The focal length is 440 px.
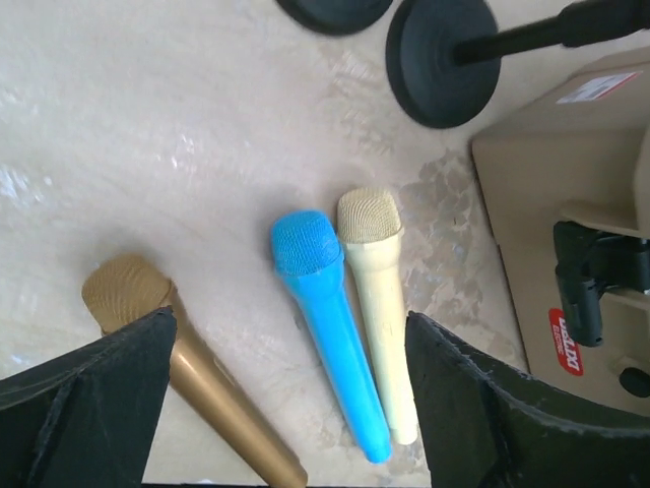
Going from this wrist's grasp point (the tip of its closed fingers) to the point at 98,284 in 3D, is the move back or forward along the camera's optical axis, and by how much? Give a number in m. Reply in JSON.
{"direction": "forward", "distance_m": 0.088}

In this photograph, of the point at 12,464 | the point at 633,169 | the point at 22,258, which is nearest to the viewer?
the point at 12,464

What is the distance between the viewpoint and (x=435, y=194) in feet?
1.249

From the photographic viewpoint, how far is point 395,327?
13.41 inches

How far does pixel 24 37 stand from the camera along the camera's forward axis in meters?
0.226

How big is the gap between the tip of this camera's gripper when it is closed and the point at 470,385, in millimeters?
72

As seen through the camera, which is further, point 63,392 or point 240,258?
point 240,258

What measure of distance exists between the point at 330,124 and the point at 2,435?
11.34 inches

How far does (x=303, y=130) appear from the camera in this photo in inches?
12.24

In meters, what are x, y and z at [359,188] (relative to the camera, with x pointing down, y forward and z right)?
(-0.041, 0.324, 0.025)

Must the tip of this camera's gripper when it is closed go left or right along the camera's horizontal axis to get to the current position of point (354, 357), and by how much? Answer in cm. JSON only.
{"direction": "right", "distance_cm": 3.4}

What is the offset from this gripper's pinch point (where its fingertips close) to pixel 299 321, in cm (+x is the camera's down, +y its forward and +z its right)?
(3.5, 19.2, -0.9)

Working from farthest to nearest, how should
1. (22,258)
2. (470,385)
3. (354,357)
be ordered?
1. (354,357)
2. (22,258)
3. (470,385)

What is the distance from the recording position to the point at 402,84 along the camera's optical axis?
330mm

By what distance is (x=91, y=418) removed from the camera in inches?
3.46

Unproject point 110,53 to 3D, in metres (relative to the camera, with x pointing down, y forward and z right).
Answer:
(-0.109, 0.246, -0.123)

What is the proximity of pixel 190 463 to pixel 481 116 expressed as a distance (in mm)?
370

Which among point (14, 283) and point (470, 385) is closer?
point (470, 385)

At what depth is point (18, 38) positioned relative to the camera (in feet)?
0.737

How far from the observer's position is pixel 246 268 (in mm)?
310

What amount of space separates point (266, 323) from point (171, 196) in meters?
0.116

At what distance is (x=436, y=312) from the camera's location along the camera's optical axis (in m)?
0.410

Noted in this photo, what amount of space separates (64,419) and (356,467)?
0.373 meters

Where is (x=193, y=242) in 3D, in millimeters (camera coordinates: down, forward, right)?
(-1, 289, -88)

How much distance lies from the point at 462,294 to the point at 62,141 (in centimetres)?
34.9

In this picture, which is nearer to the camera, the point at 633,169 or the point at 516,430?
the point at 516,430

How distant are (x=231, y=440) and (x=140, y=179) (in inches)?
7.35
